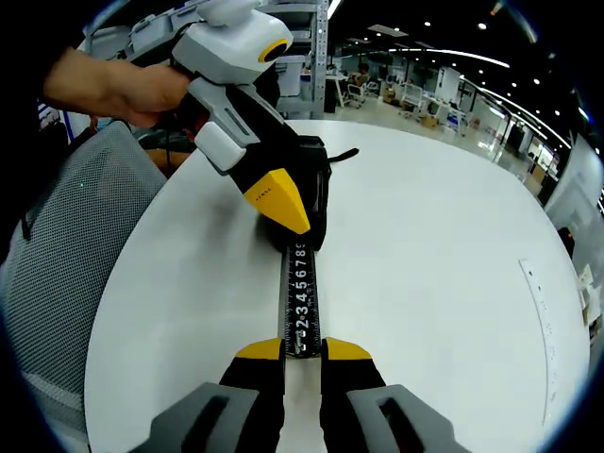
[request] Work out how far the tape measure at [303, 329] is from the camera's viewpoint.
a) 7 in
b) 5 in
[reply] b
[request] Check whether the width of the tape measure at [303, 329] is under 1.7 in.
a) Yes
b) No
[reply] a
